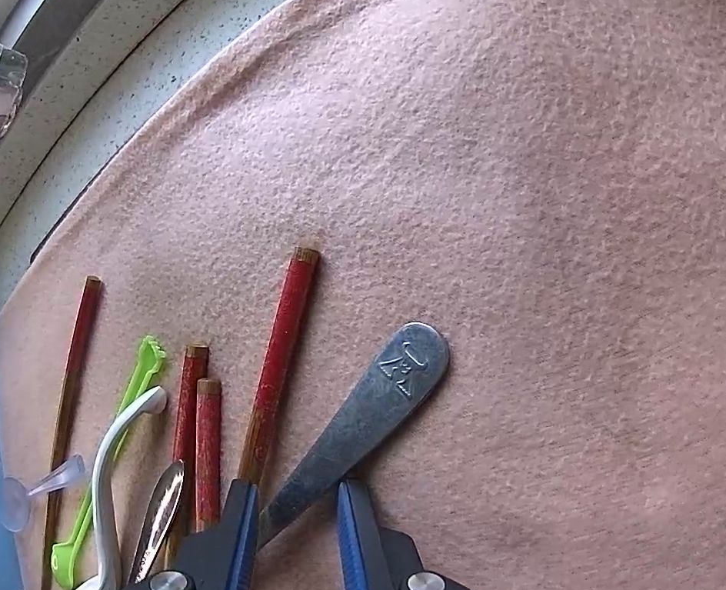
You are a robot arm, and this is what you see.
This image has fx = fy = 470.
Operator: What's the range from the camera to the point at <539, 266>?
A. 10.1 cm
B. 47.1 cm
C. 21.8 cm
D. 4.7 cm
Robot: A
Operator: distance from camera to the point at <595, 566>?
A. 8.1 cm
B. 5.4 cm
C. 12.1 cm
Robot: A
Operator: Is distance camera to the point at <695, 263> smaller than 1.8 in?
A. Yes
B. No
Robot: B
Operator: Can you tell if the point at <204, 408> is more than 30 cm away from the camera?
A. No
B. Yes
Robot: A
